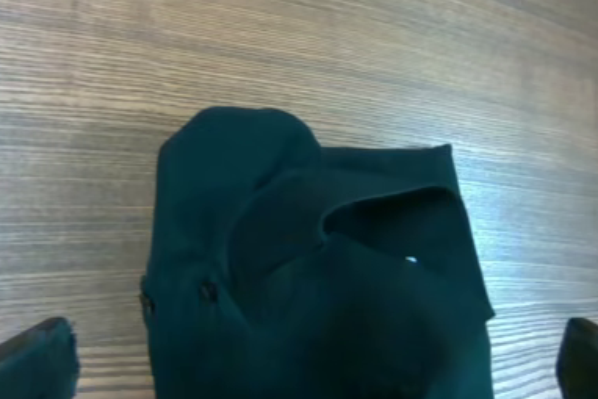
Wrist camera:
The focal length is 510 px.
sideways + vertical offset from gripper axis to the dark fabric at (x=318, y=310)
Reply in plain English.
Move 0.1 inches left and 5.7 inches down.
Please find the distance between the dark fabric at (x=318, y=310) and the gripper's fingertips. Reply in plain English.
I'd put it at 8.8 inches.
